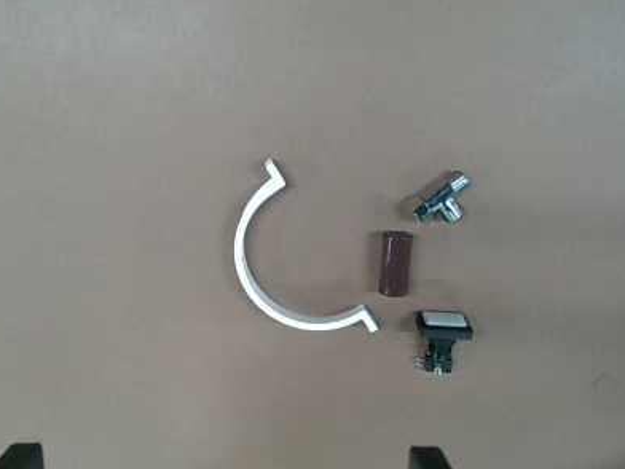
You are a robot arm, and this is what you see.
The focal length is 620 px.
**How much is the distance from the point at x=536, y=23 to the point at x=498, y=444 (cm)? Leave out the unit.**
43.1

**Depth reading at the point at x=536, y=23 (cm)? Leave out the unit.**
58.6

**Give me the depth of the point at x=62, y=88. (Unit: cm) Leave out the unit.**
58.7

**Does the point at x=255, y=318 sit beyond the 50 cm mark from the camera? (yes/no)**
Yes

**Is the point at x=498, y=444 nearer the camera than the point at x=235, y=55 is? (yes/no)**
No

